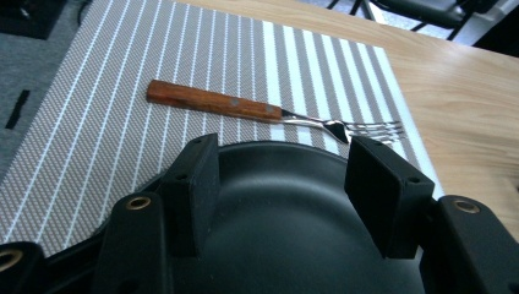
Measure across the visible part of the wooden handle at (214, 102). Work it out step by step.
True size: about 9.9 cm
Opposite edges: (147, 89), (280, 116)
Size in the image = sqrt((280 - 147)^2 + (116 - 89)^2) = 136 px
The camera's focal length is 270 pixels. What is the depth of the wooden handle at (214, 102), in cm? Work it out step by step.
Distance = focal length * true size / size in the image = 270 * 9.9 / 136 = 19.7 cm
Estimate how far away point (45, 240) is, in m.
0.135
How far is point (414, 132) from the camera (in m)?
0.252
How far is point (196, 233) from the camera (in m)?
0.075
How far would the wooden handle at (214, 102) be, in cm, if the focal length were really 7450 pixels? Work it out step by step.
Distance = focal length * true size / size in the image = 7450 * 9.9 / 136 = 542.3 cm
